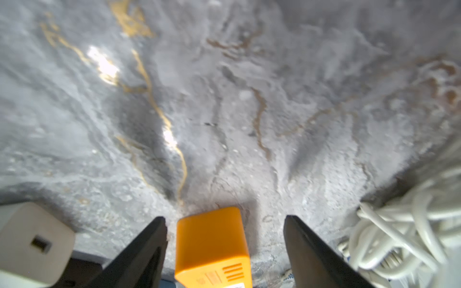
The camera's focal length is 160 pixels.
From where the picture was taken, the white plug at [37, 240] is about 0.083 metres away.
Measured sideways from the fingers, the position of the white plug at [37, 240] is 0.097 metres to the left.
